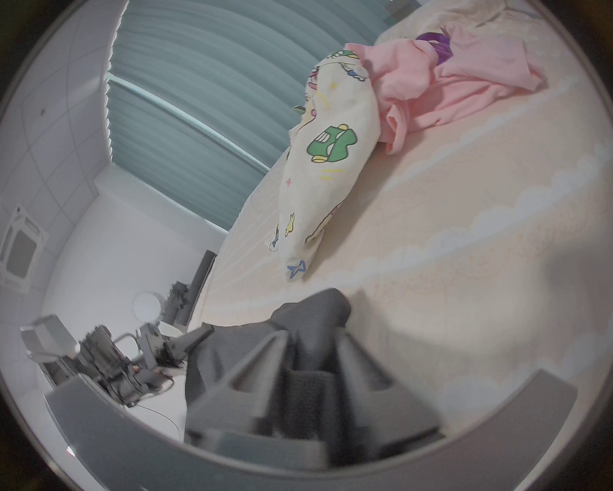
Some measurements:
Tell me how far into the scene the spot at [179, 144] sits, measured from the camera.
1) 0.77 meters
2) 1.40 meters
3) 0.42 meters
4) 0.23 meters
2
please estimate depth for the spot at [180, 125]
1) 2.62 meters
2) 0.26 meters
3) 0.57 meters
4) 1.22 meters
4
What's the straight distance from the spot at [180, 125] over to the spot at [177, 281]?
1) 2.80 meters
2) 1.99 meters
2
